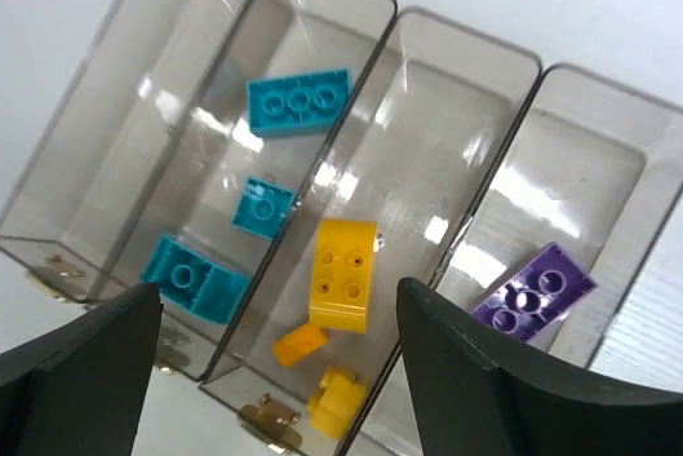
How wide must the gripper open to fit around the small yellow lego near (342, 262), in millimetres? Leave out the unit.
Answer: 32
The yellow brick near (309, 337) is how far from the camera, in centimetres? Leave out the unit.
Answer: 30.2
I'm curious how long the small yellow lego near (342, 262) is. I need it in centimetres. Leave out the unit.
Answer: 6.0
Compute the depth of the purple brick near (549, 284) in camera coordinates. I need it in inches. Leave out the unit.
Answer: 10.6
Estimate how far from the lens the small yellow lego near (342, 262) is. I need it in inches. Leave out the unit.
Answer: 10.8
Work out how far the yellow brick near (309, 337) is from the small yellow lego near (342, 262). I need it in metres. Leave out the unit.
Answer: 0.056
